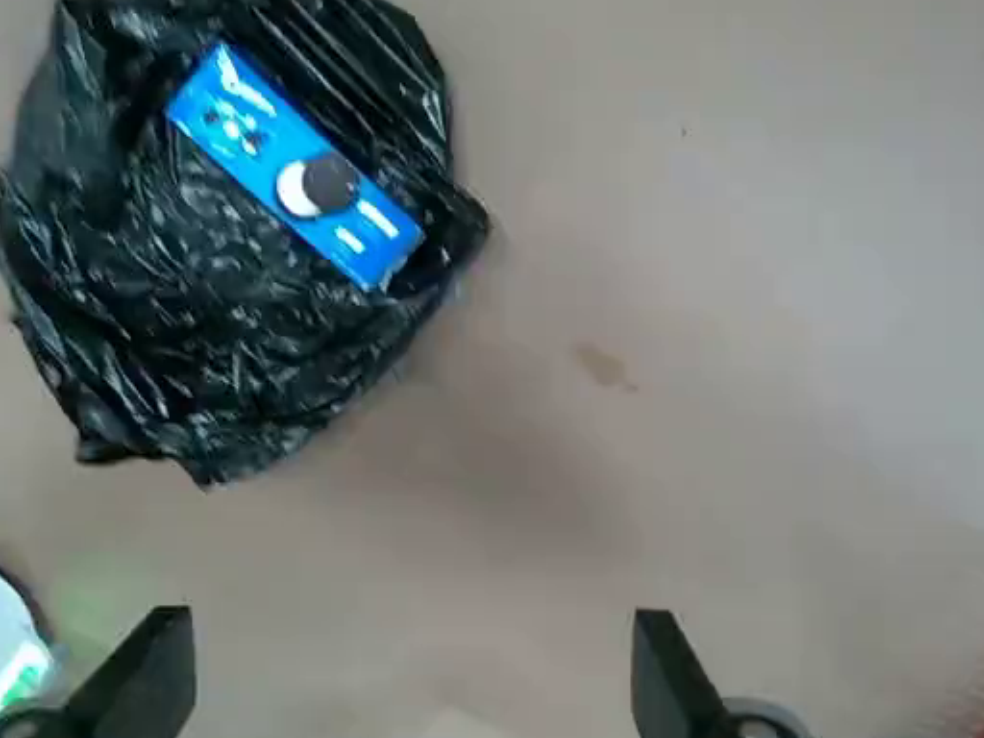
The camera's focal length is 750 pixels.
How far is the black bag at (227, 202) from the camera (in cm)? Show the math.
Real size ~ 34.2 cm
Opposite edges: (12, 300), (449, 102)
Apparent size = sqrt((449 - 12)**2 + (300 - 102)**2) = 480 px
Depth = focal length * real size / apparent size = 750 * 34.2 / 480 = 53.4 cm
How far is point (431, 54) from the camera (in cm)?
50.5
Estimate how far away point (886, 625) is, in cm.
75.4
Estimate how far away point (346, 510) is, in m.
0.67
